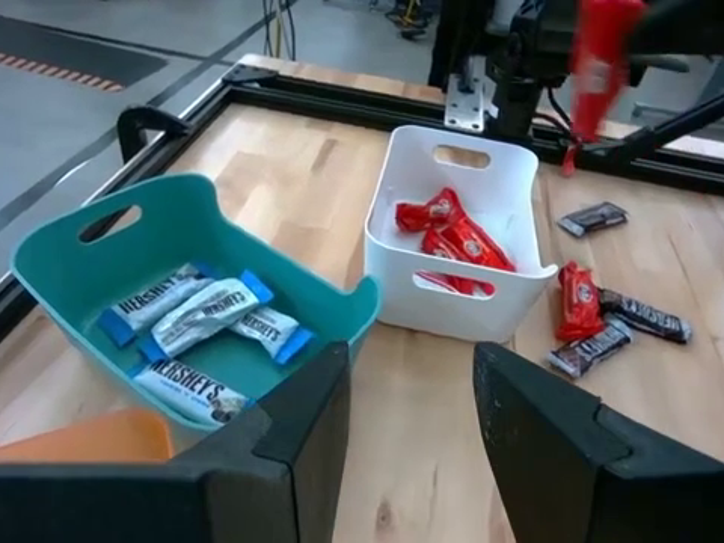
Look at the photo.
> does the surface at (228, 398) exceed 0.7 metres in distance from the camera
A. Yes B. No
B. No
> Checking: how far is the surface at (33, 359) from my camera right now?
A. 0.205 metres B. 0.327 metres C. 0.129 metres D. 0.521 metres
B. 0.327 metres
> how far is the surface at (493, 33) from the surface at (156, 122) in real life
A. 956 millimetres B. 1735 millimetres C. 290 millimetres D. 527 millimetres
D. 527 millimetres
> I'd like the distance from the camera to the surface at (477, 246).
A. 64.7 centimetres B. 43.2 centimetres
B. 43.2 centimetres
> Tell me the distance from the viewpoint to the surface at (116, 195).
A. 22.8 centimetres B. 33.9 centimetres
B. 33.9 centimetres
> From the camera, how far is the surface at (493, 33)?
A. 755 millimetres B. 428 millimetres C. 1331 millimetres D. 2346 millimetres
A. 755 millimetres
